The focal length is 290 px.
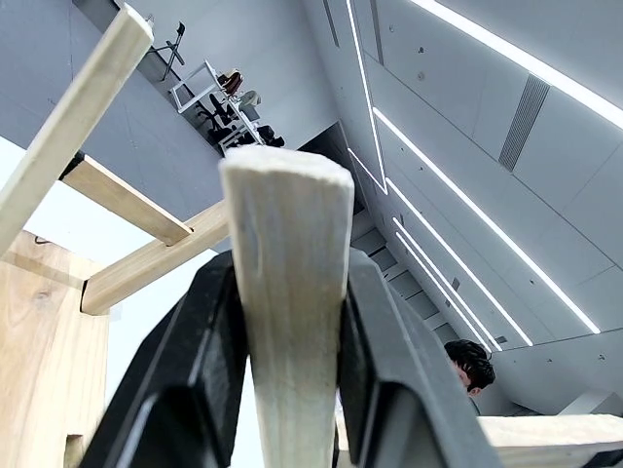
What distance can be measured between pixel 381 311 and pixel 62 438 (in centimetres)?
25.9

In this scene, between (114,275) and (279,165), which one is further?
(114,275)

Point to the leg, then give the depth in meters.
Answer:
[287,292], 0.069 meters

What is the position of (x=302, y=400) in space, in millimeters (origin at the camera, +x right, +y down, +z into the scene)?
(-1, 46, 85)

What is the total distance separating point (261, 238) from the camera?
0.065 metres

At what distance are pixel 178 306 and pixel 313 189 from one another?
0.041 metres

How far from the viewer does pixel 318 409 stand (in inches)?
3.44

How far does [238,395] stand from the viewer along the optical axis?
75 mm

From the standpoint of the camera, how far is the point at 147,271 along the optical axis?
0.283 meters

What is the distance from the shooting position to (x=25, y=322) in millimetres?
229

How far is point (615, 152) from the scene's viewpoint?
1.541 meters

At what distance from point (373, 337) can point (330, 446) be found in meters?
0.066

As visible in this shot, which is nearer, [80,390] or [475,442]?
[475,442]

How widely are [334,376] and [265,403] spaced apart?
2.3 cm

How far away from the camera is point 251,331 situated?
0.076 meters

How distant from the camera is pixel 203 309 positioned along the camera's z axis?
6.6 centimetres

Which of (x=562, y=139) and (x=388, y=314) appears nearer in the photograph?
(x=388, y=314)

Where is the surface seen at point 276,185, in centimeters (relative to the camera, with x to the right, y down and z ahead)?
(-0.6, -1.2, 6.1)
